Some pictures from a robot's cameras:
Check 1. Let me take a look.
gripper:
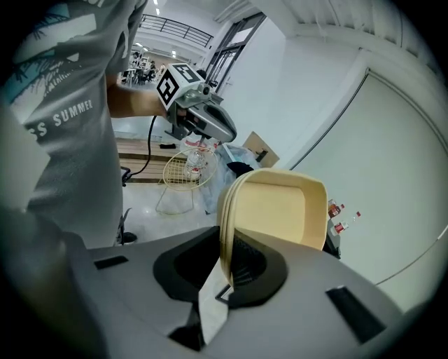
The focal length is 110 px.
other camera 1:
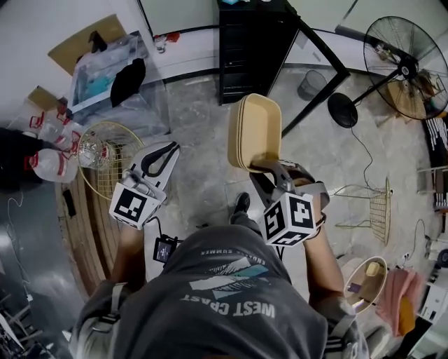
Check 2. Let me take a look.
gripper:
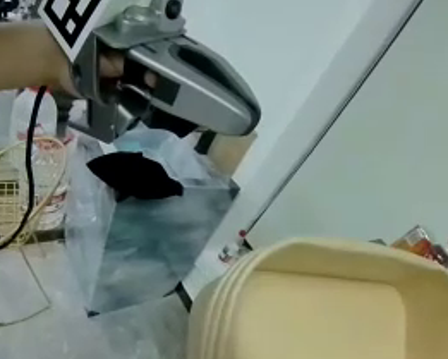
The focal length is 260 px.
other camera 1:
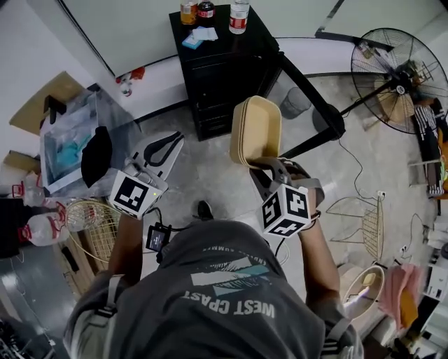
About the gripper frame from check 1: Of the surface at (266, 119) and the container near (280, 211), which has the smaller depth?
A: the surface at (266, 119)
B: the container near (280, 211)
B
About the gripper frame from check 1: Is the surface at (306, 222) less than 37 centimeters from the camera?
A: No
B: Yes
B
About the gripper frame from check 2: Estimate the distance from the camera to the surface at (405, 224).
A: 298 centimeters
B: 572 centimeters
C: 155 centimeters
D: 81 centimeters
D
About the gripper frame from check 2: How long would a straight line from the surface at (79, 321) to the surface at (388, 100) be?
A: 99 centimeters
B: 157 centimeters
B
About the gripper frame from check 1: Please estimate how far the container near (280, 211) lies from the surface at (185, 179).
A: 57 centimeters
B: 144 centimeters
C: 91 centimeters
B
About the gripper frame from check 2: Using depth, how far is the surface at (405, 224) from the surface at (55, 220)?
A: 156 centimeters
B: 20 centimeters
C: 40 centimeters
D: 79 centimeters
A
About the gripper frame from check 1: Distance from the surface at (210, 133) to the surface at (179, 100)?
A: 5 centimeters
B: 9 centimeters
B
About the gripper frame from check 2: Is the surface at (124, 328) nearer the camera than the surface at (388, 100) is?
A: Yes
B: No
B
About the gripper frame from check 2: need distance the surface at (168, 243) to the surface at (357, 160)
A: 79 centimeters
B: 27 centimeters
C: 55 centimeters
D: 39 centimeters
A
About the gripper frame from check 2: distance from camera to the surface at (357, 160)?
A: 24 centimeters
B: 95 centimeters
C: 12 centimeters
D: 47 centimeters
B
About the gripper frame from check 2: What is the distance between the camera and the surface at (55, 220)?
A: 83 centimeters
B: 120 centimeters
B
